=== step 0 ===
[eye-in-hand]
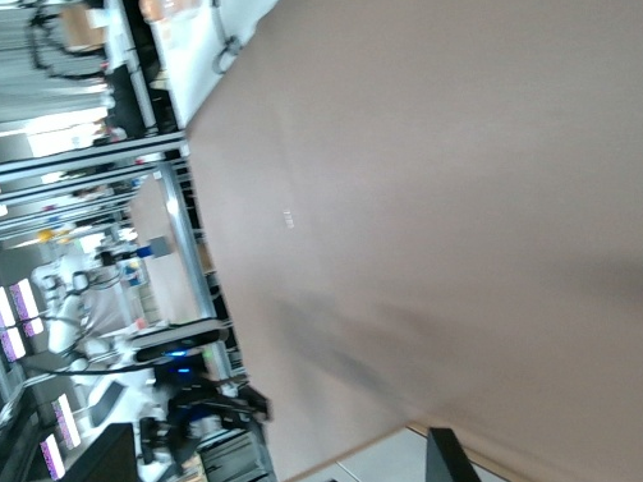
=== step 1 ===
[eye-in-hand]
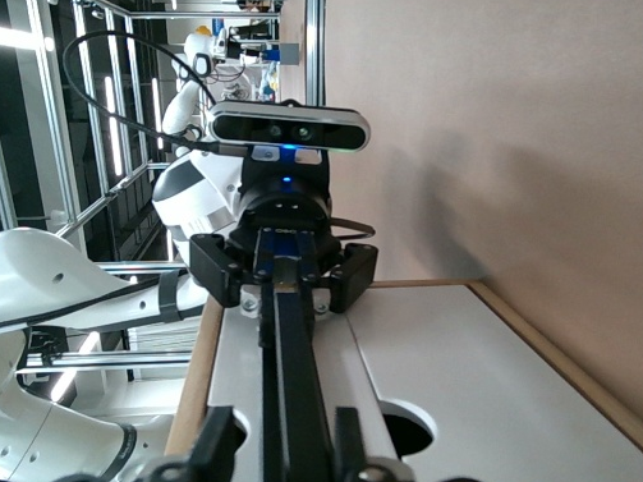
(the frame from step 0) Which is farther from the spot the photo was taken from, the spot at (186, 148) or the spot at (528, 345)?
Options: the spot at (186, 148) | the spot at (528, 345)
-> the spot at (186, 148)
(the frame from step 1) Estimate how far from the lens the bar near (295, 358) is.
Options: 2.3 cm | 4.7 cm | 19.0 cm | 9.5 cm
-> 19.0 cm
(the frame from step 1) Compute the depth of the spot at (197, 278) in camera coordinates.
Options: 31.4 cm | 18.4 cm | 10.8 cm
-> 31.4 cm
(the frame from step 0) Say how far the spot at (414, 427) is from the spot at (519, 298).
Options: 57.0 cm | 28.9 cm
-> 28.9 cm
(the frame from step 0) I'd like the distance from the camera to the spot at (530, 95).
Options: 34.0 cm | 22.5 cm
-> 34.0 cm
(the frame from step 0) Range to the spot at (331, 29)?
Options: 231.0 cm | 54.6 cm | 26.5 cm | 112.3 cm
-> 54.6 cm
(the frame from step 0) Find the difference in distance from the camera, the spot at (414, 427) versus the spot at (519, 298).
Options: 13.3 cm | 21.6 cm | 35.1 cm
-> 21.6 cm
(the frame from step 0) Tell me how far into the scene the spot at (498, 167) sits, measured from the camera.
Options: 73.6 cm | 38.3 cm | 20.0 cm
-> 38.3 cm
